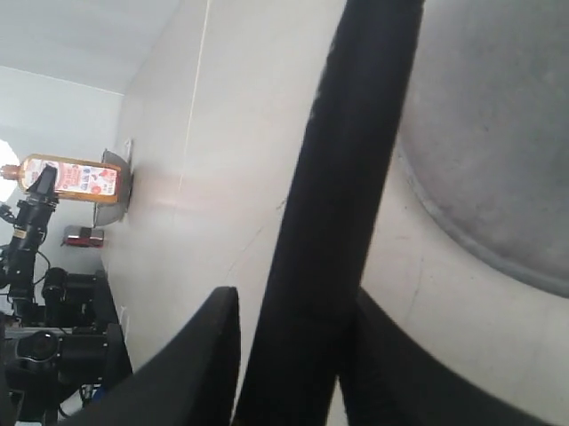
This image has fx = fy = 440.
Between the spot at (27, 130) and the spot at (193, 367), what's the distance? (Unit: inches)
59.2
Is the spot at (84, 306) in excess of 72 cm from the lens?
yep
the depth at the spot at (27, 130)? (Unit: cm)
134.9
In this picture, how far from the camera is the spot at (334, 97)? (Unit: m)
0.096
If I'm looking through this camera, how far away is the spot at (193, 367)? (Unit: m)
0.077
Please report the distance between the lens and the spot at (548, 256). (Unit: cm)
14.0
